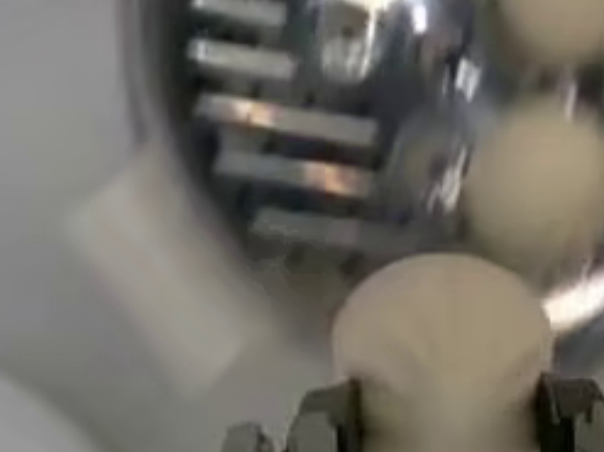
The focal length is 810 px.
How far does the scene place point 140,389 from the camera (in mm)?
498

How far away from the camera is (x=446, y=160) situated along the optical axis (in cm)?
38.3

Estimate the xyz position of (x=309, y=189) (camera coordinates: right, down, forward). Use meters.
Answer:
(0.005, -0.017, 0.371)

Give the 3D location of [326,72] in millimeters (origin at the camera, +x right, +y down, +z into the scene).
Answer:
(12, -71, 372)

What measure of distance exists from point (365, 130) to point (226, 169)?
0.067 meters

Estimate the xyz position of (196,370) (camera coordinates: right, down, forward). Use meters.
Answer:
(-0.039, 0.055, 0.315)

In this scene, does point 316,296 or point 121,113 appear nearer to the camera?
point 316,296

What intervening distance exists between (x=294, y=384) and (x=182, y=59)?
239 millimetres

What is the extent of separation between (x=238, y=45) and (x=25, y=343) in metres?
0.230

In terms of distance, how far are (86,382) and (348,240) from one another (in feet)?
0.673

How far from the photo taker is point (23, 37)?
490 millimetres

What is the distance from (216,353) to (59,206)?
0.216m

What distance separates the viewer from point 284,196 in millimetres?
369

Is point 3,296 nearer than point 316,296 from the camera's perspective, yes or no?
No

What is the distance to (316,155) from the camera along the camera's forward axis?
371 mm

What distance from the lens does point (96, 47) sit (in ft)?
1.635

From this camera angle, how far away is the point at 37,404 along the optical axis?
18.42 inches

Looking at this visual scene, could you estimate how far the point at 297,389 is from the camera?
0.516 m

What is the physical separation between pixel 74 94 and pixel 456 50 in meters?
0.236

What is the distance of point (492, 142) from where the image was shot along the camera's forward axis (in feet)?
1.231

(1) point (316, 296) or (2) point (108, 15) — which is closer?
(1) point (316, 296)
